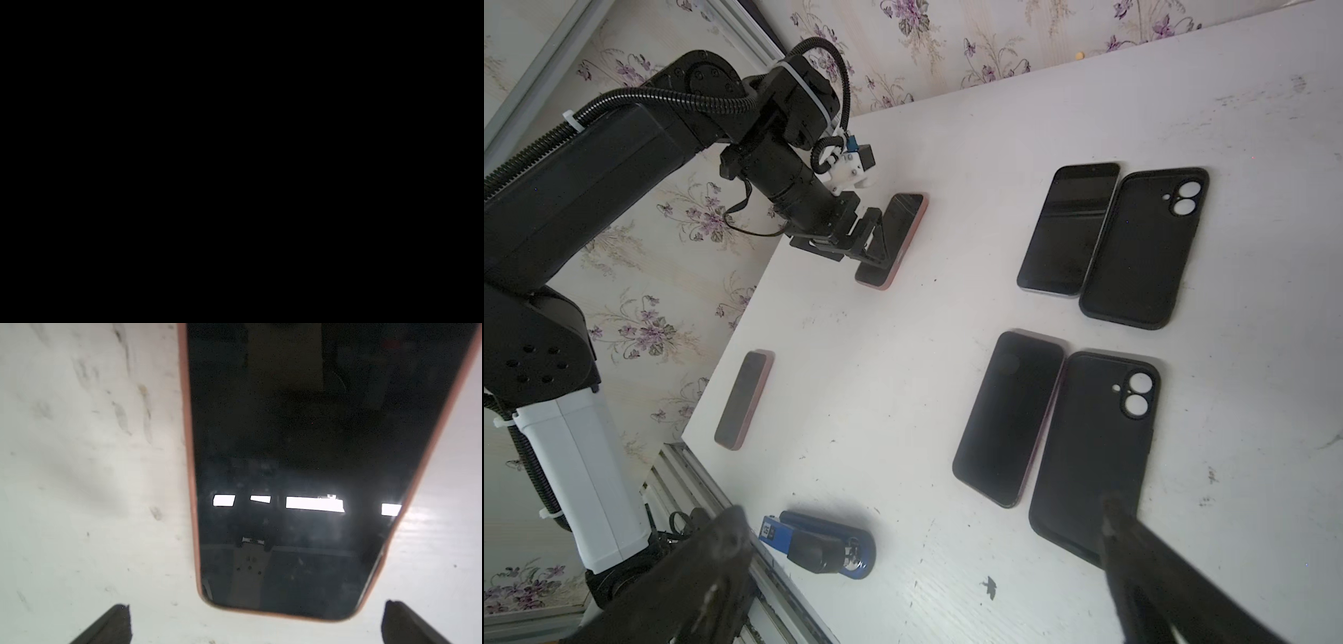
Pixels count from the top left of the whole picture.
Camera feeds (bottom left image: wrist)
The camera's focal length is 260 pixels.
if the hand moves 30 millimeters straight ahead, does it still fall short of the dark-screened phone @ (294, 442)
no
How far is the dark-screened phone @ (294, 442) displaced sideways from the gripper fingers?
1.3 centimeters to the right.
